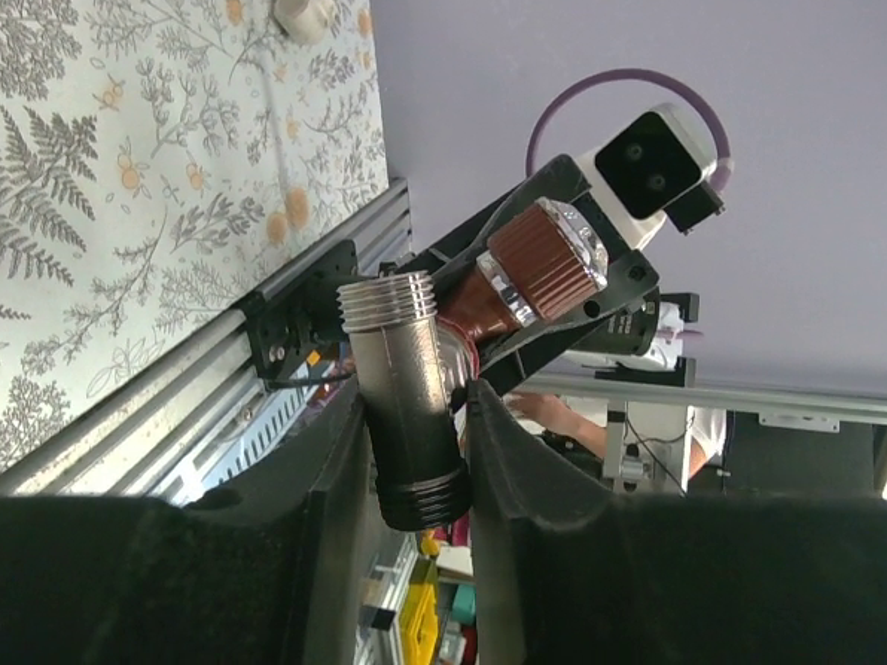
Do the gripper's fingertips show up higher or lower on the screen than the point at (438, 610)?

higher

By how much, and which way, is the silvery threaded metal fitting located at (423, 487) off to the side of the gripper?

right 0.002 m

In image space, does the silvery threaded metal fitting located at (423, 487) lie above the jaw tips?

no

